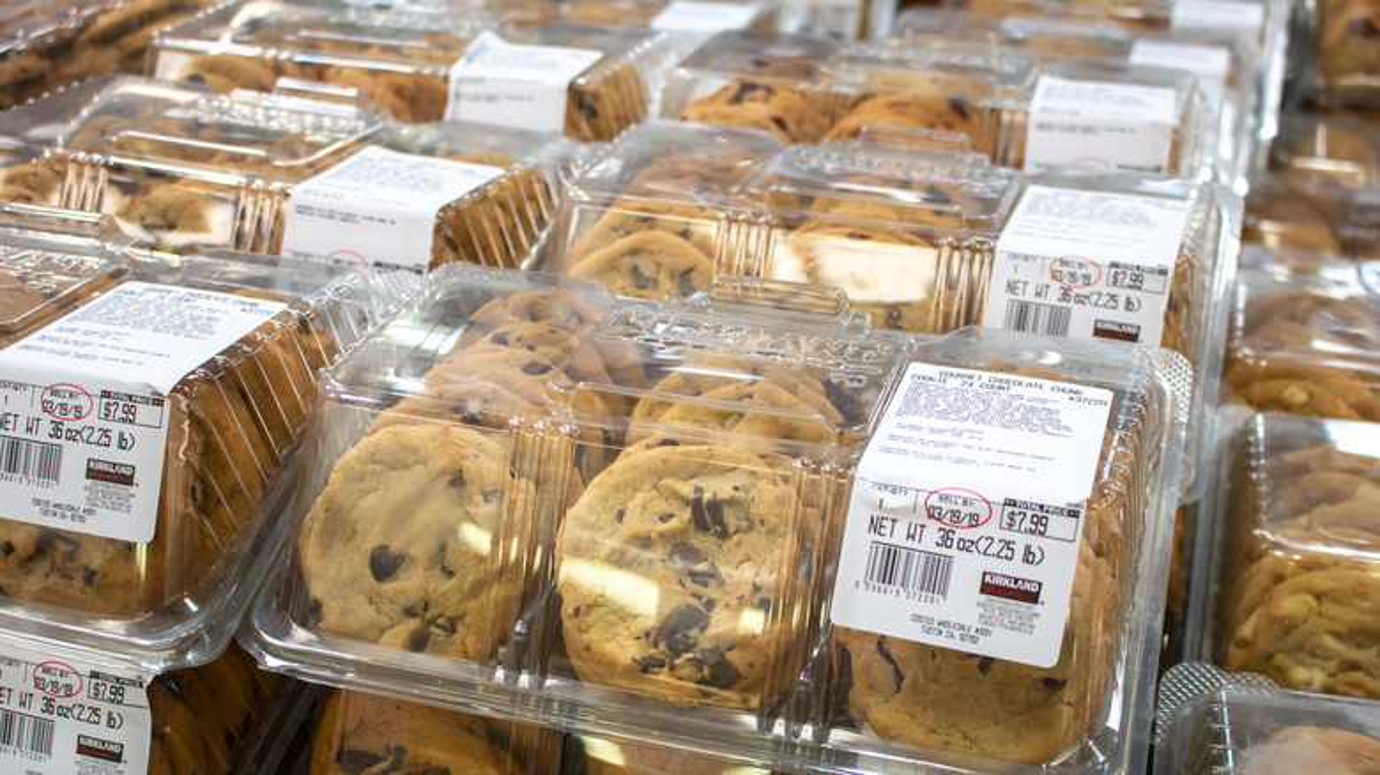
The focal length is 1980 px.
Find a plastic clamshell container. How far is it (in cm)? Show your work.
Location: (653, 514)
Edges: (299, 514), (1170, 514)
Apparent size = 1170 - 299 = 871 px
True size ≈ 28.6 cm
Distance from the camera = focal length * true size / apparent size = 1980 * 28.6 / 871 = 65.0 cm
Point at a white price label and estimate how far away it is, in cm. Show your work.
Location: (972, 512)
Edges: (919, 639), (1028, 377)
Apparent size = sqrt((1028 - 919)^2 + (639 - 377)^2) = 284 px
True size ≈ 8.7 cm
Distance from the camera = focal length * true size / apparent size = 1980 * 8.7 / 284 = 60.7 cm
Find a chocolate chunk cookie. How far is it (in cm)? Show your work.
Location: (680, 574)
Edges: (651, 694), (710, 448)
Apparent size = sqrt((710 - 651)^2 + (694 - 448)^2) = 253 px
True size ≈ 8.0 cm
Distance from the camera = focal length * true size / apparent size = 1980 * 8.0 / 253 = 62.6 cm
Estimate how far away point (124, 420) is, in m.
0.66
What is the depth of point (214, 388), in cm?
68.0
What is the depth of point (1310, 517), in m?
0.73
